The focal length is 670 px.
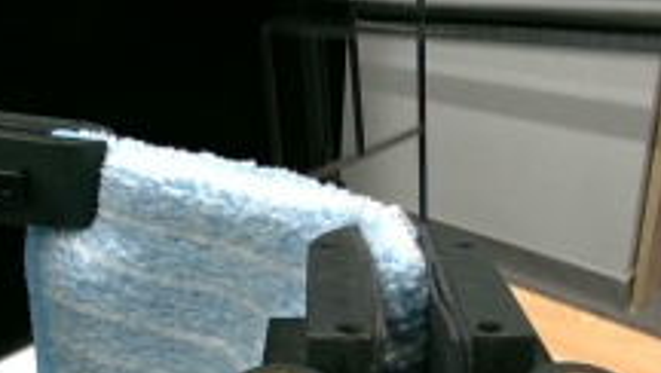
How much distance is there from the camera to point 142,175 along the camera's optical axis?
16.4 centimetres

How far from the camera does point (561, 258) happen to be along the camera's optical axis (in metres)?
1.61

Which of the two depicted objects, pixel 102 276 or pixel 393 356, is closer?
pixel 393 356

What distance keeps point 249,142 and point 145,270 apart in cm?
158.7

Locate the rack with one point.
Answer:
[420, 102]

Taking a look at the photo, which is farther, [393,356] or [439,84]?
[439,84]

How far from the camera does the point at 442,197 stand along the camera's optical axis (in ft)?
5.94

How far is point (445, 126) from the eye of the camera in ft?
5.68

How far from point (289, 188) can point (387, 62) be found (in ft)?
5.53

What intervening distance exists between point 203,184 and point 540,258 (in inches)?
63.27

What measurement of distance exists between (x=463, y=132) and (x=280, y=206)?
5.291 feet

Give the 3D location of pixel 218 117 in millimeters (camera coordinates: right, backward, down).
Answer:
(-272, -1641, -166)

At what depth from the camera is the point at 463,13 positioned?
1220 millimetres

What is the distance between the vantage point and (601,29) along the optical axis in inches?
41.54

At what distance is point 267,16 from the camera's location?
5.426ft

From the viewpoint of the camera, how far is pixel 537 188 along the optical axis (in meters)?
1.60

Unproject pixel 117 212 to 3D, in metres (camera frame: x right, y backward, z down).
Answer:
(-0.053, -0.167, 0.007)

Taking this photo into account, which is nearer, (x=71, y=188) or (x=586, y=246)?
(x=71, y=188)
